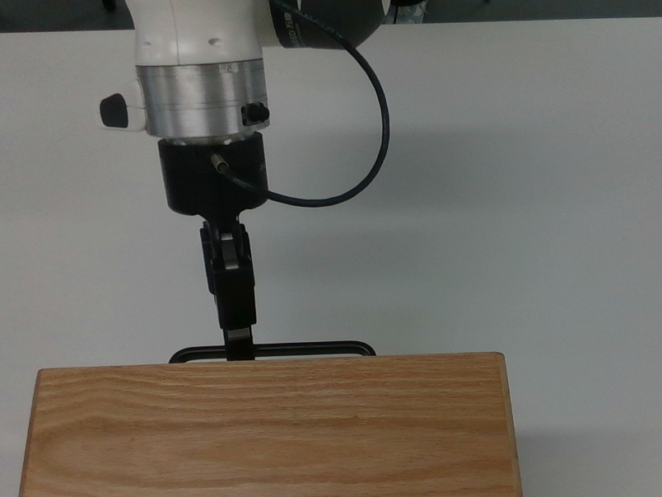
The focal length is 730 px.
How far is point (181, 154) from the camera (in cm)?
50.9
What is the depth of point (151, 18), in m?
0.48
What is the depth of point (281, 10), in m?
0.54
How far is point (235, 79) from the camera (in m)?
0.49
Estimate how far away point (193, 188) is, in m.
0.52
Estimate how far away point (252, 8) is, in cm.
50.3
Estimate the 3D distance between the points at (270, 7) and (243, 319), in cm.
23.2
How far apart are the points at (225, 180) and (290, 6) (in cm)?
14.2
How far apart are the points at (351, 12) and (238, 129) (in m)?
0.12
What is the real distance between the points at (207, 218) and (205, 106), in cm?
8.2
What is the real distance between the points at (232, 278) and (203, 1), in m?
0.18
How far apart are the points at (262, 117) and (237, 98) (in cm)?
2.8
